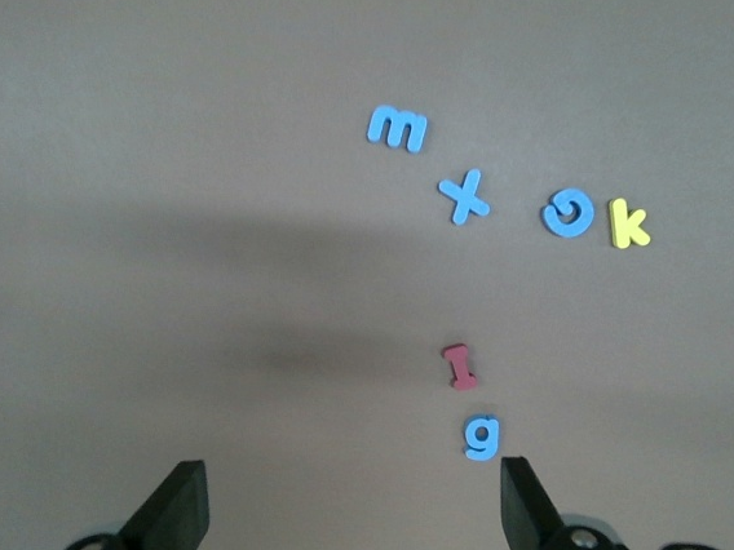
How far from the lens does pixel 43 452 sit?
0.394 m

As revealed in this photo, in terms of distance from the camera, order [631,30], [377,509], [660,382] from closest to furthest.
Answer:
[631,30]
[660,382]
[377,509]

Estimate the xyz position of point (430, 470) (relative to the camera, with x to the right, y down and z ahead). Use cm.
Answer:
(4.8, 14.7, 36.9)

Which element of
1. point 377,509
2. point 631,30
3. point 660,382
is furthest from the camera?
point 377,509

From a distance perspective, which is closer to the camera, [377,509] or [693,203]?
[693,203]

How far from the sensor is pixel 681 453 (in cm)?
35.1

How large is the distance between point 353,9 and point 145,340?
0.274 meters

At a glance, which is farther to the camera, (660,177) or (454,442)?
(454,442)

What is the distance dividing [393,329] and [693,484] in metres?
0.251

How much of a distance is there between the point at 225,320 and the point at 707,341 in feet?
1.125

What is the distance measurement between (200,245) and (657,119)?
0.321 metres

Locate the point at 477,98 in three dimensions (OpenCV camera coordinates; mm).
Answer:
(73, -116, 328)

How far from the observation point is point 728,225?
326 mm

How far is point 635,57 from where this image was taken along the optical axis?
1.038 ft

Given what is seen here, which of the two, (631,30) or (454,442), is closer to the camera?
(631,30)

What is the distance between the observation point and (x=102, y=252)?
366mm

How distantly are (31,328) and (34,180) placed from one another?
11.0cm

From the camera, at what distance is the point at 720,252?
32.9 cm

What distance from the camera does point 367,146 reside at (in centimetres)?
33.9

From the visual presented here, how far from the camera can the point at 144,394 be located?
380 mm

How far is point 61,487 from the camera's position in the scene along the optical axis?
1.303 ft

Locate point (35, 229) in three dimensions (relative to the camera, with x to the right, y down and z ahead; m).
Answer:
(-0.239, -0.033, 0.368)

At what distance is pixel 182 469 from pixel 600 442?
1.027 feet
